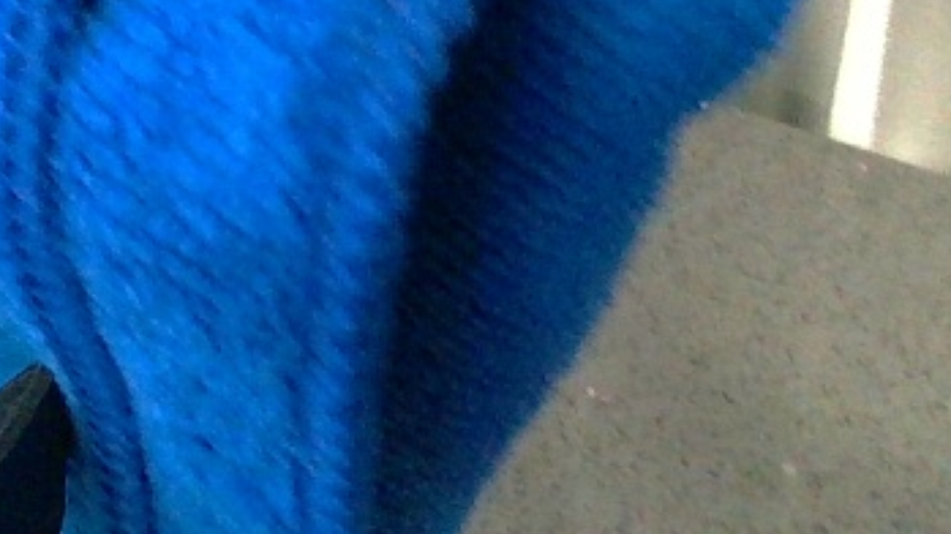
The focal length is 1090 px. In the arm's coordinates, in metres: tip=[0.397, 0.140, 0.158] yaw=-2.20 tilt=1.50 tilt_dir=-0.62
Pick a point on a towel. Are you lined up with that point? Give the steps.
Towel: at (222, 36)
Where the gripper would land, going straight down: (493, 401)
Offset right in the picture ≈ -0.015 m
Offset up in the picture ≈ -0.005 m, after correcting for the viewing angle (in raw pixels, the point is above the landing spot)
Picture right, in the arm's axes = (cos(yaw), sin(yaw)) = (cos(-2.20), sin(-2.20)) = (-0.589, -0.808)
Picture up, in the arm's axes = (-sin(yaw), cos(yaw)) = (0.808, -0.589)
Move = offset right · picture right + offset up · picture up = -0.015 · (-0.589, -0.808) + (-0.005) · (0.808, -0.589) = (0.005, 0.015) m
New position = tip + move = (0.397, 0.140) + (0.005, 0.015) = (0.402, 0.155) m
Distance to move = √(0.005² + 0.015²) = 0.016 m
Lined up (within 0.02 m)? 0.016 < 0.02, so yes
